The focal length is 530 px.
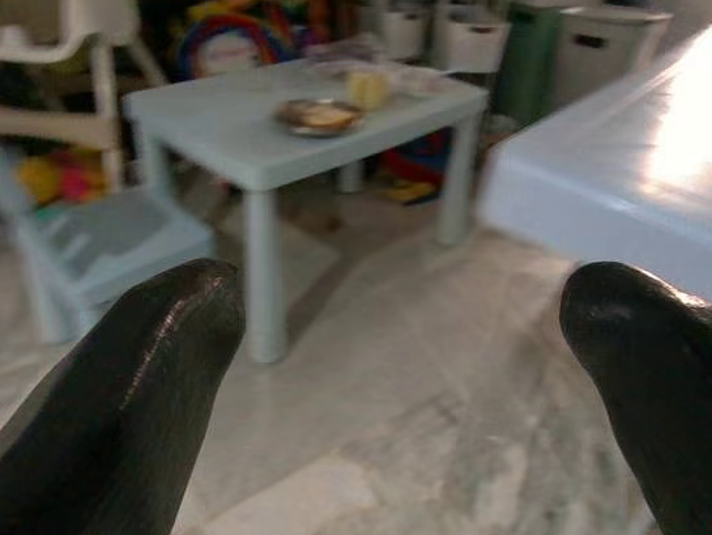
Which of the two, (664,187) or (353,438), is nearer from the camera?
(664,187)

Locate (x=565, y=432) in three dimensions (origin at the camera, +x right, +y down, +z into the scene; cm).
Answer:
(40.8, 32.1, 102.8)

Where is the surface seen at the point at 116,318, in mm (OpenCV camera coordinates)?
(-33, 7, 74)

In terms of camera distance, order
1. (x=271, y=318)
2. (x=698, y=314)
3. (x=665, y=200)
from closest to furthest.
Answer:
(x=698, y=314) → (x=665, y=200) → (x=271, y=318)

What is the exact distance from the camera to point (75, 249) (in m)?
0.978

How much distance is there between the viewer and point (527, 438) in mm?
1024

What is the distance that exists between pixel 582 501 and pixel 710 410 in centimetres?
100.2

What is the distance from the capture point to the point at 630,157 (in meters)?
0.307

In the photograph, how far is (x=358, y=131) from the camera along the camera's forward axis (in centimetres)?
104.2

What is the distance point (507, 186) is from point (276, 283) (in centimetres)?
77.5

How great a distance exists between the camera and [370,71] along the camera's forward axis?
44.97 inches

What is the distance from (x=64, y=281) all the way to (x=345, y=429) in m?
0.557

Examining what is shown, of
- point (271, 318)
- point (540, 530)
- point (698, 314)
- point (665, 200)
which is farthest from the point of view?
point (271, 318)

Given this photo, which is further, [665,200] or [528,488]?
[528,488]

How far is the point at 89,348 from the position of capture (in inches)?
2.75

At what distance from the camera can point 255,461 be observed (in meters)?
0.971

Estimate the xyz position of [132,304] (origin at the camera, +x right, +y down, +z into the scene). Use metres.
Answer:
(-0.032, 0.005, 0.077)

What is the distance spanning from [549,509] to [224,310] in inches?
38.94

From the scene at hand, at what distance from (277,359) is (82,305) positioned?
1.310 feet

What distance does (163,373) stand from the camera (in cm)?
7.0

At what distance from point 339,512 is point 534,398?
0.461 meters

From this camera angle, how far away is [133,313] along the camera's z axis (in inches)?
2.93
